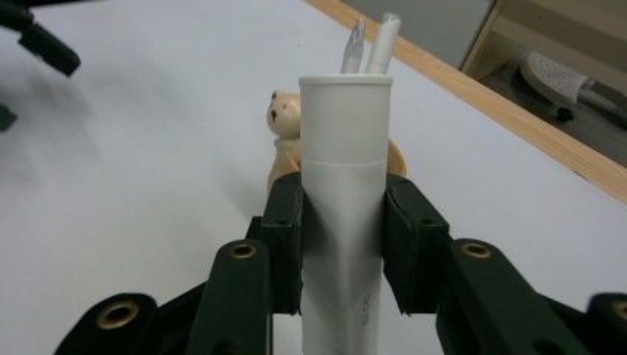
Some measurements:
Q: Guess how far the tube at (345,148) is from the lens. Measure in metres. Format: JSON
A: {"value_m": 0.083}
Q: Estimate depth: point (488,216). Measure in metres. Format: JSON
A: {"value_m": 0.270}
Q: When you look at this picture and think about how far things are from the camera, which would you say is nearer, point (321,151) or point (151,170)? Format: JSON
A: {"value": "point (321,151)"}
